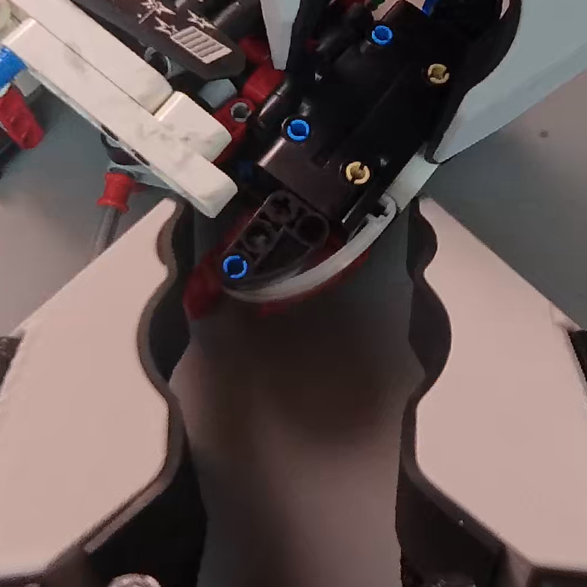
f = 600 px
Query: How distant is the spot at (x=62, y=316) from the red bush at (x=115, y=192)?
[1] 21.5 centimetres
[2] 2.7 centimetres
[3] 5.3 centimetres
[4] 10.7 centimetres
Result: 3
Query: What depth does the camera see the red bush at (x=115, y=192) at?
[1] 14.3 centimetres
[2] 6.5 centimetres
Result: 1
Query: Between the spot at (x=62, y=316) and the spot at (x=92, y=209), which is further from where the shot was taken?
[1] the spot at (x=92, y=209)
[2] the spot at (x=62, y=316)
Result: 1
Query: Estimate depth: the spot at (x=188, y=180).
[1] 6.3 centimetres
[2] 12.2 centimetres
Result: 2
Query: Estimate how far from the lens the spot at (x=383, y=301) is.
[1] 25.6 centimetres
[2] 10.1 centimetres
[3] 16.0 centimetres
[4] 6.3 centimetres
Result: 3
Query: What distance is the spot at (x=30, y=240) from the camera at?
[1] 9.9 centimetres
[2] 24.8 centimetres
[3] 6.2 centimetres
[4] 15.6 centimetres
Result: 4
